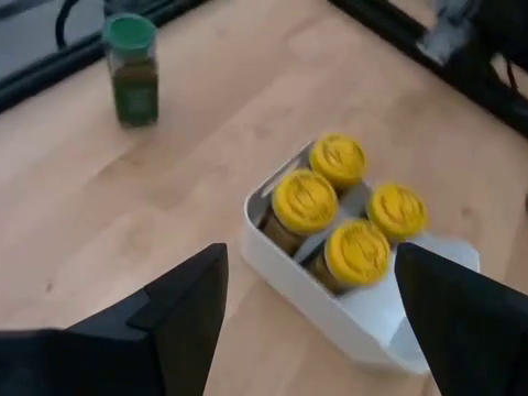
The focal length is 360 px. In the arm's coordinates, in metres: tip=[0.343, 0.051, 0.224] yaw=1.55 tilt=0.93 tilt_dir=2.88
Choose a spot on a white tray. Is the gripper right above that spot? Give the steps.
White tray: pixel (367, 341)
Where the gripper would land: (209, 360)
Gap right in the image ≈ 0.112 m
Gap up in the image ≈ 0.008 m
Image right, in the arm's axes = (cos(yaw), sin(yaw)) = (cos(1.55), sin(1.55)) = (0.021, 1.000)
Image up, in the arm's axes = (-sin(yaw), cos(yaw)) = (-1.000, 0.021)
Move = gap right * image right + gap up * image up = 0.112 * (0.021, 1.000) + 0.008 * (-1.000, 0.021) = (-0.006, 0.112) m
Target = tip + move = (0.343, 0.051) + (-0.006, 0.112) = (0.337, 0.163) m
Length of the move = sqrt((-0.006)^2 + 0.112^2) = 0.112 m
Lined up (within 0.02 m)? 0.112 >= 0.02, so no
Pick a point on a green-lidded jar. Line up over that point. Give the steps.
Green-lidded jar: pixel (131, 29)
Where the gripper would land: (209, 360)
Gap right in the image ≈ -0.105 m
Gap up in the image ≈ 0.245 m
Image right, in the arm's axes = (cos(yaw), sin(yaw)) = (cos(1.55), sin(1.55)) = (0.021, 1.000)
Image up, in the arm's axes = (-sin(yaw), cos(yaw)) = (-1.000, 0.021)
Move = gap right * image right + gap up * image up = -0.105 * (0.021, 1.000) + 0.245 * (-1.000, 0.021) = (-0.247, -0.100) m
Target = tip + move = (0.343, 0.051) + (-0.247, -0.100) = (0.096, -0.049) m
Length of the move = sqrt((-0.247)^2 + (-0.100)^2) = 0.266 m
Lined up to begin with (within 0.02 m)? 0.266 >= 0.02, so no
